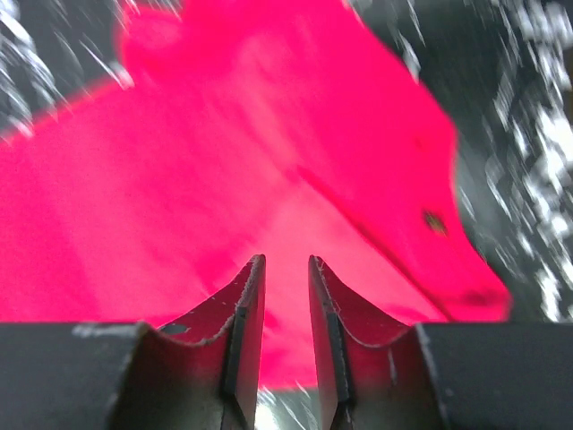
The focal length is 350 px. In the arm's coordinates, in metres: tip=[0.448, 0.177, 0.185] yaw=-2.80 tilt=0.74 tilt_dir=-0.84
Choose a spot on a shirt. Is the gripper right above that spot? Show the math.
Shirt: pixel (269, 161)
Where the gripper would land: (351, 205)
Gap right in the picture ≈ -0.076 m
Gap up in the picture ≈ 0.038 m
Picture right, in the arm's axes = (cos(yaw), sin(yaw)) = (cos(-2.80), sin(-2.80)) = (-0.942, -0.335)
Picture up, in the arm's axes = (-sin(yaw), cos(yaw)) = (0.335, -0.942)
Move = gap right * picture right + gap up * picture up = -0.076 * (-0.942, -0.335) + 0.038 * (0.335, -0.942) = (0.084, -0.010) m
New position = tip + move = (0.448, 0.177) + (0.084, -0.010) = (0.532, 0.167) m
Length of the move = sqrt(0.084^2 + (-0.010)^2) = 0.085 m
Lined up (within 0.02 m)? 0.085 >= 0.02, so no
